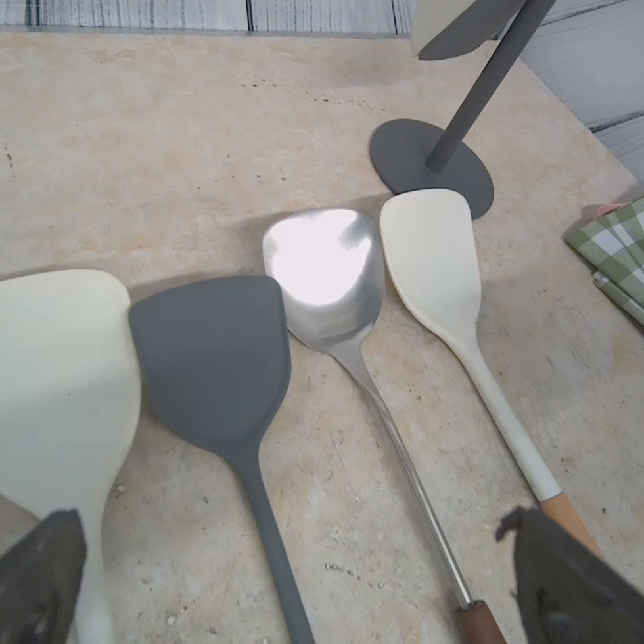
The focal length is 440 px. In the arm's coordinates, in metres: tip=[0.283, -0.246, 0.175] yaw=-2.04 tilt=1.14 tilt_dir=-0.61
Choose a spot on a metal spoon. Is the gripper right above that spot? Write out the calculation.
Metal spoon: pixel (322, 248)
Where the gripper would land: (192, 584)
Error right in the image ≈ 0.064 m
Error up in the image ≈ 0.183 m
Image right, in the arm's axes = (cos(yaw), sin(yaw)) = (cos(-2.04), sin(-2.04)) = (-0.452, -0.892)
Image up, in the arm's axes = (-sin(yaw), cos(yaw)) = (0.892, -0.452)
Move = error right · image right + error up · image up = 0.064 · (-0.452, -0.892) + 0.183 · (0.892, -0.452) = (0.134, -0.140) m
Goal = tip + move = (0.283, -0.246) + (0.134, -0.140) = (0.417, -0.386) m
Distance to move = √(0.134² + (-0.140)²) = 0.194 m
Lined up (within 0.02 m)? 0.194 ≥ 0.02, so no
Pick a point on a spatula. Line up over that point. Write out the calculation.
Spatula: pixel (33, 338)
Where the gripper would land: (192, 584)
Error right in the image ≈ -0.094 m
Error up in the image ≈ 0.091 m
Image right, in the arm's axes = (cos(yaw), sin(yaw)) = (cos(-2.04), sin(-2.04)) = (-0.452, -0.892)
Image up, in the arm's axes = (-sin(yaw), cos(yaw)) = (0.892, -0.452)
Move = error right · image right + error up · image up = -0.094 · (-0.452, -0.892) + 0.091 · (0.892, -0.452) = (0.124, 0.043) m
Goal = tip + move = (0.283, -0.246) + (0.124, 0.043) = (0.407, -0.203) m
Distance to move = √(0.124² + 0.043²) = 0.131 m
Lined up before the move (within 0.02 m)? 0.131 ≥ 0.02, so no
